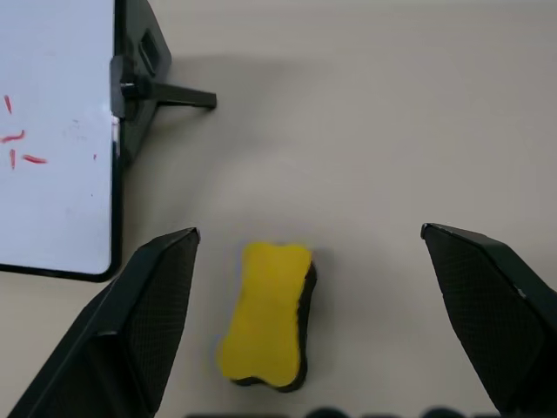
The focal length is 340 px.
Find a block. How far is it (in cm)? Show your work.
Position in the image: (265, 311)
Edge pixels: (233, 312), (307, 320)
Size in the image = sqrt((307 - 233)**2 + (320 - 312)**2) = 74 px
True size ~ 3.8 cm
Depth = focal length * true size / size in the image = 340 * 3.8 / 74 = 17.5 cm
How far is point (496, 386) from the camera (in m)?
0.070
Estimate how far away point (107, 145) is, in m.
0.184
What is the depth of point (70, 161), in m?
0.187
